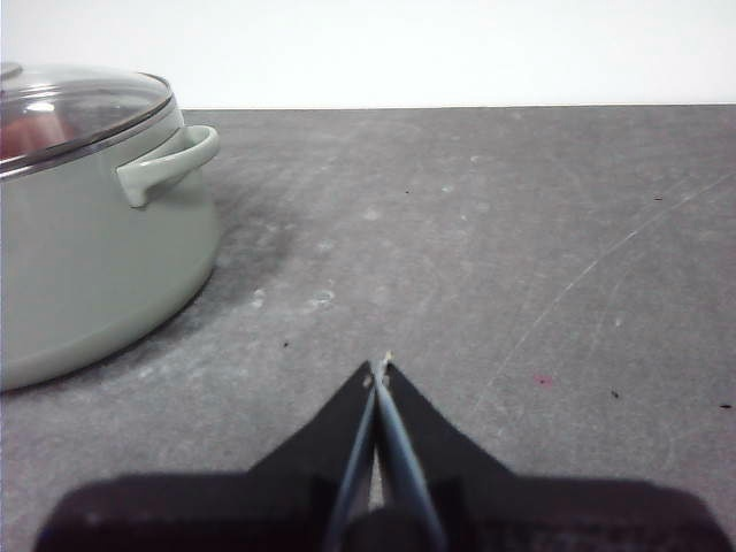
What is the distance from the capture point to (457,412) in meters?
0.278

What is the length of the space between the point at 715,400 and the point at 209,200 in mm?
344

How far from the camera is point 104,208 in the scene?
285 mm

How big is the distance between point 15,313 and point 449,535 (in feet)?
0.950

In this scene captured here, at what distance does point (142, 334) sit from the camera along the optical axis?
332 mm

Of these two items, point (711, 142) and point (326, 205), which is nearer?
point (326, 205)

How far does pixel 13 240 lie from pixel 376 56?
58.3 centimetres

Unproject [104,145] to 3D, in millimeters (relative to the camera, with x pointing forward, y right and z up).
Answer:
(282, -148, 70)

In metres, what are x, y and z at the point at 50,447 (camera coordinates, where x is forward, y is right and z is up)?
(0.280, -0.176, -0.094)

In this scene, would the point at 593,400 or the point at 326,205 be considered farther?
the point at 326,205

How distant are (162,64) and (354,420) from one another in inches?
34.19

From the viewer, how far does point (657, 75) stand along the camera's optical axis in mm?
658

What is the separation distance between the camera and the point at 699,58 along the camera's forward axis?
634mm

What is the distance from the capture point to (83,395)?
313 mm

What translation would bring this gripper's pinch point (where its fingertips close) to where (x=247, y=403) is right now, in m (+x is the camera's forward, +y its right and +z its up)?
(0.162, -0.074, -0.048)

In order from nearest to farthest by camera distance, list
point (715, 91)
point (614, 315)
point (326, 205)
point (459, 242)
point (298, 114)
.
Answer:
point (614, 315) → point (459, 242) → point (326, 205) → point (715, 91) → point (298, 114)

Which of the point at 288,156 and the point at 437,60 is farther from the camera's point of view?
the point at 437,60

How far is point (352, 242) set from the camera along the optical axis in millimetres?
443

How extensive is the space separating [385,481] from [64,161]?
0.803 ft

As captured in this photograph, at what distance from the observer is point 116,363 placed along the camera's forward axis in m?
0.334

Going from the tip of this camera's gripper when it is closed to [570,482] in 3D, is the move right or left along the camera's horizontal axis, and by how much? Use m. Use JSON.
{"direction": "right", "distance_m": 0.021}

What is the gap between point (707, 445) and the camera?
24.7 centimetres

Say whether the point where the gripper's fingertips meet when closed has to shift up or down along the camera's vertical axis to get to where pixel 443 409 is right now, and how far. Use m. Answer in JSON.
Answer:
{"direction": "down", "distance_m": 0.047}

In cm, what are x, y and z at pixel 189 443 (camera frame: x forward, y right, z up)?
(27.6, -10.0, -9.0)

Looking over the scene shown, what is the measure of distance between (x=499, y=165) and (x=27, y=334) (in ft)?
1.457

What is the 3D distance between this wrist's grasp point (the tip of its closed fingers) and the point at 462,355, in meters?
0.187

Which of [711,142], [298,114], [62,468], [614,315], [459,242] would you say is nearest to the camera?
[62,468]
